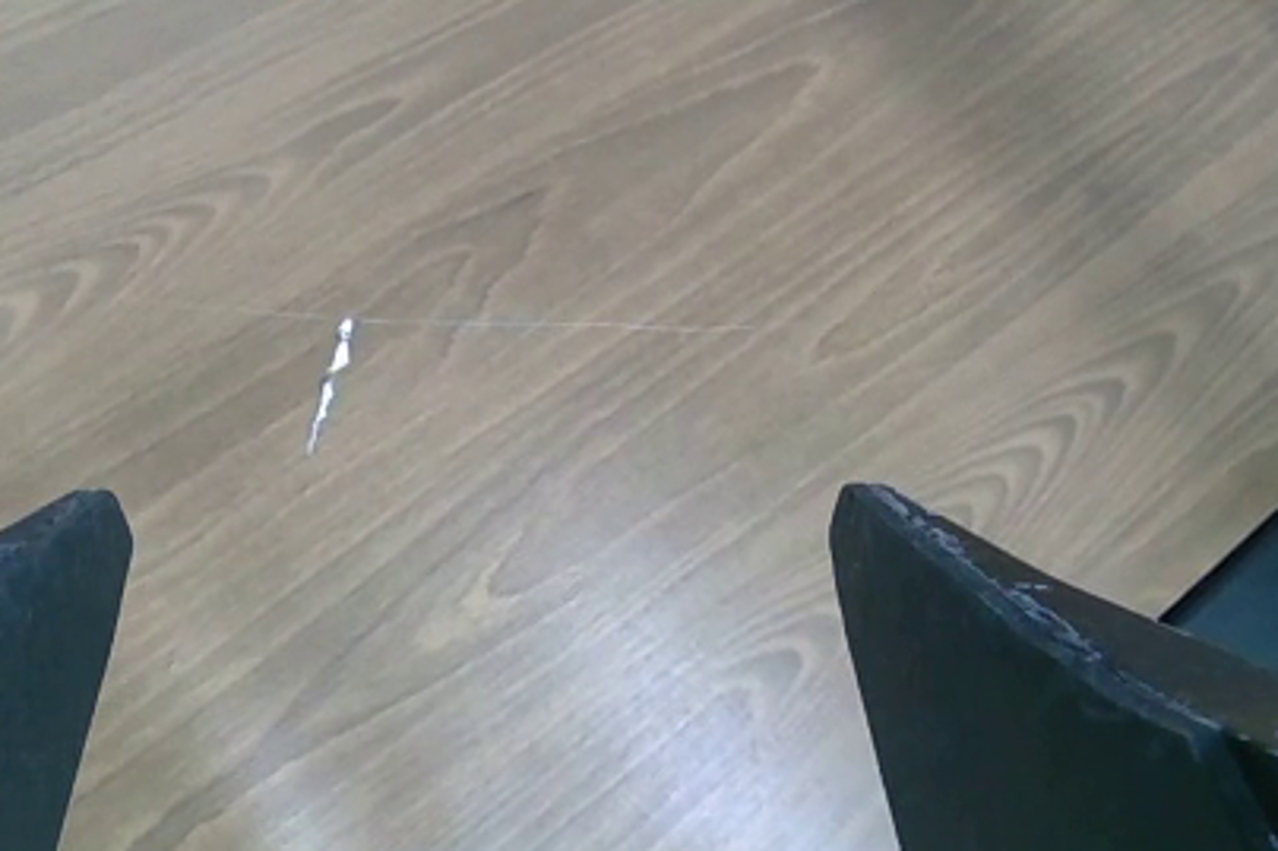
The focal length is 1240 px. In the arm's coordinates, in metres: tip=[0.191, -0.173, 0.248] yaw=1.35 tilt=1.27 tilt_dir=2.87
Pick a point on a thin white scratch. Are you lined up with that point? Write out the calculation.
Thin white scratch: at (340, 359)
Spot straight below the gripper: (330, 731)
Gap right in the image ≈ -0.003 m
Gap up in the image ≈ 0.121 m
Image right, in the arm's axes = (cos(yaw), sin(yaw)) = (cos(1.35), sin(1.35)) = (0.219, 0.976)
Image up, in the arm's axes = (-sin(yaw), cos(yaw)) = (-0.976, 0.219)
Move = gap right * image right + gap up * image up = -0.003 * (0.219, 0.976) + 0.121 * (-0.976, 0.219) = (-0.119, 0.024) m
New position = tip + move = (0.191, -0.173) + (-0.119, 0.024) = (0.072, -0.149) m
Length of the move = sqrt((-0.119)^2 + 0.024^2) = 0.121 m
Lined up (within 0.02 m)? 0.121 >= 0.02, so no
